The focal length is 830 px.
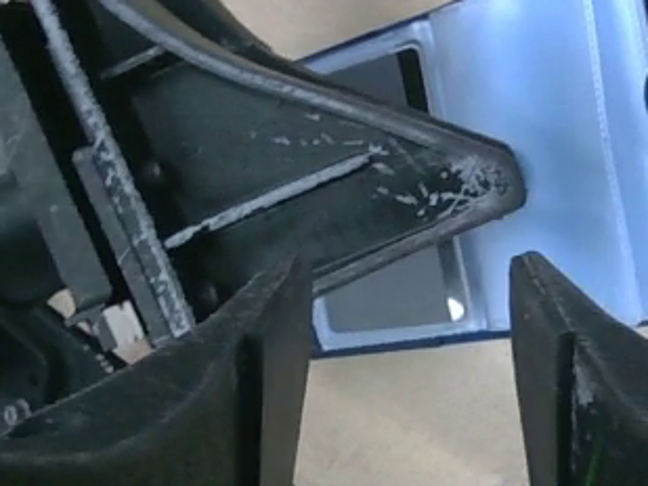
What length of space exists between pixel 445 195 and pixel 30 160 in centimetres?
9.1

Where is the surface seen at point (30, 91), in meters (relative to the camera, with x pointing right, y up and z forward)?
(-0.063, 0.033, 0.183)

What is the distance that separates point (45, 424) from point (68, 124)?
123mm

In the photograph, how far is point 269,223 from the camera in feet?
0.62

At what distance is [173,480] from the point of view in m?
0.06

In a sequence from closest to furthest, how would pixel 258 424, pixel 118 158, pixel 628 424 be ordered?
pixel 628 424, pixel 258 424, pixel 118 158

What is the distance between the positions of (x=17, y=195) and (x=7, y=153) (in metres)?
0.01

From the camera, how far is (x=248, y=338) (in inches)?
4.08

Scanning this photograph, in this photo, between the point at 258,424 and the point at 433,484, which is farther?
the point at 433,484

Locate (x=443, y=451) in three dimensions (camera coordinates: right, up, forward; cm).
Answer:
(3.9, -6.8, 27.2)

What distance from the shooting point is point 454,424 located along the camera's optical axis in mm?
267

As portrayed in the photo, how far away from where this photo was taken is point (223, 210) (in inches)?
7.31

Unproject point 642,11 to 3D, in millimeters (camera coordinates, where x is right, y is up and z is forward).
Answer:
(79, 57, 194)

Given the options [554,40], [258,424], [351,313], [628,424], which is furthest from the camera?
[351,313]

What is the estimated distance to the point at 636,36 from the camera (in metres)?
0.19

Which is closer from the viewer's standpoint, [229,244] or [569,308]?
[569,308]

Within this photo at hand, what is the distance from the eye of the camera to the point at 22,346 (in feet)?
1.37

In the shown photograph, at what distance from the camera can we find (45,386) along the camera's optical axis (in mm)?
407

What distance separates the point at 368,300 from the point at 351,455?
0.210 ft

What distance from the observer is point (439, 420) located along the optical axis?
27.1 centimetres

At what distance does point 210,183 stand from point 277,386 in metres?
0.09

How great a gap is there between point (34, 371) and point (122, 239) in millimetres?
257

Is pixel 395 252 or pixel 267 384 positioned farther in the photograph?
pixel 395 252
